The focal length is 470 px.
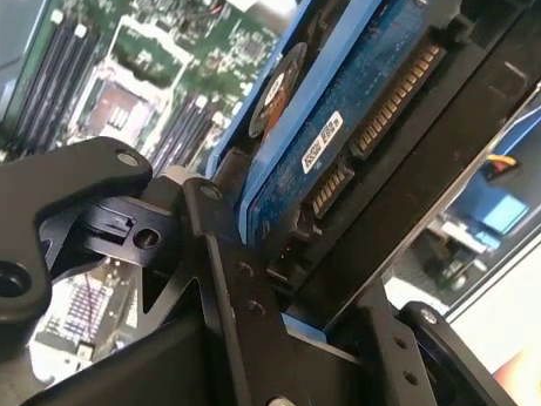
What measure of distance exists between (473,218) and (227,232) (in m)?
0.31

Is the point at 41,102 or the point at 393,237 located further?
the point at 41,102

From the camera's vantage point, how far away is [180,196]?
0.376 ft

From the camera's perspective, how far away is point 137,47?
1.365 ft

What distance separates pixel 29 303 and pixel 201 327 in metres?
0.03

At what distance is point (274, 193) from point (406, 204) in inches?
1.48

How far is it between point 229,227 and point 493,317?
14.06 inches

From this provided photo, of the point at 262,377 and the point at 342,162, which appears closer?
the point at 262,377

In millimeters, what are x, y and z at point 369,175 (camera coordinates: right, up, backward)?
(20, 6, -97)

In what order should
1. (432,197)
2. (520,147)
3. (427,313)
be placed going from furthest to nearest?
1. (520,147)
2. (427,313)
3. (432,197)

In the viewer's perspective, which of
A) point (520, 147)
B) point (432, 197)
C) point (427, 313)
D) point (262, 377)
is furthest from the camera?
point (520, 147)

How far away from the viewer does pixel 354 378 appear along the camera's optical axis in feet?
0.30

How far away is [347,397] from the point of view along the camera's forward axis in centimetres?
8.7

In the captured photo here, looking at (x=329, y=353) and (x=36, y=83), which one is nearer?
(x=329, y=353)

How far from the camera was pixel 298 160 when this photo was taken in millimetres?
117

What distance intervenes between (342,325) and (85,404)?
6.6 centimetres

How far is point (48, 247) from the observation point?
9.1 centimetres

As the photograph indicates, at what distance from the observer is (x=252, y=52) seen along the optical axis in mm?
422

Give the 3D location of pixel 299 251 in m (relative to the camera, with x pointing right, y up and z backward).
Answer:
(0.007, -0.011, -0.107)

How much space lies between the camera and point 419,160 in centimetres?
9.3

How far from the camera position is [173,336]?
0.257 ft

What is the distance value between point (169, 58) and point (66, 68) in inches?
3.77

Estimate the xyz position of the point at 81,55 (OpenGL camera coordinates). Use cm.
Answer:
(-17.1, 13.3, -41.6)
